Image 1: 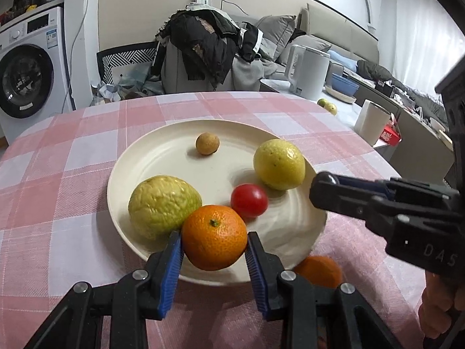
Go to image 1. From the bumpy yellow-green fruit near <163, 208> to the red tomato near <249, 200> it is 2.7 inches.
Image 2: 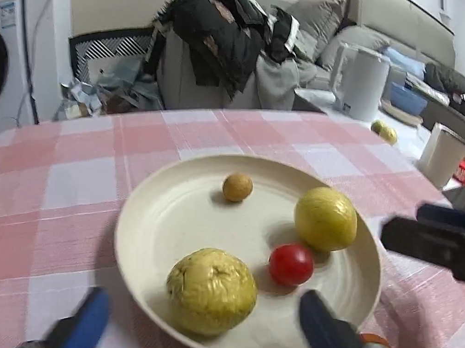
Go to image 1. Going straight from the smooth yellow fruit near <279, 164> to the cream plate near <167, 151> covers 4.8 inches.
